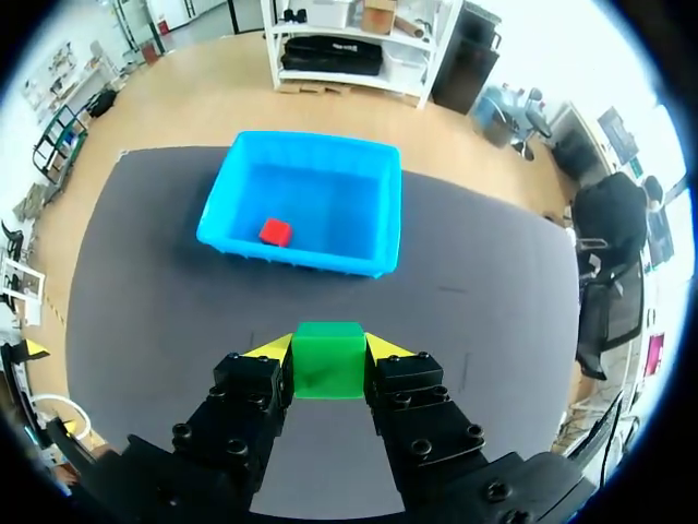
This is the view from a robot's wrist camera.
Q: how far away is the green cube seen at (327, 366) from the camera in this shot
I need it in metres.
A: about 0.094 m
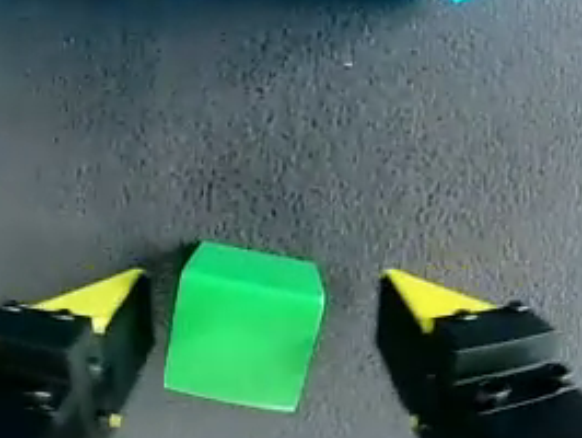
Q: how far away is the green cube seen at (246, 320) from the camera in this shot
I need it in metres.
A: about 0.094 m
